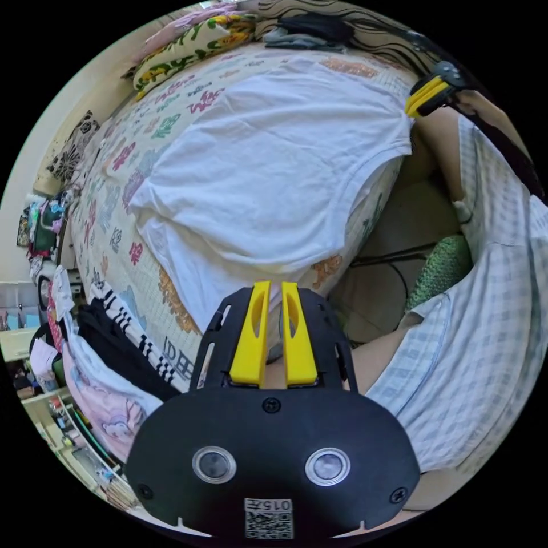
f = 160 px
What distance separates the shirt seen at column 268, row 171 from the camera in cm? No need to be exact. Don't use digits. Twenty-one centimetres
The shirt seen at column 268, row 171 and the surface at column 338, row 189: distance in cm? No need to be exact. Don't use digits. Eleven centimetres
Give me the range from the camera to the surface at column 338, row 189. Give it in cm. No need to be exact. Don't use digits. Twenty centimetres
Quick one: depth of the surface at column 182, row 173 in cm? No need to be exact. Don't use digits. Twenty-five centimetres
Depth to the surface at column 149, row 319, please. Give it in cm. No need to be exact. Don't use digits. Twenty-seven centimetres
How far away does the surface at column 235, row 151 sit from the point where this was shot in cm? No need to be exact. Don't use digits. Twenty-two centimetres
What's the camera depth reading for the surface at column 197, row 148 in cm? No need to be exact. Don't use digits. Twenty-four centimetres
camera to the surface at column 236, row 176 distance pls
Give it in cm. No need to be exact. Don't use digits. Twenty-two centimetres
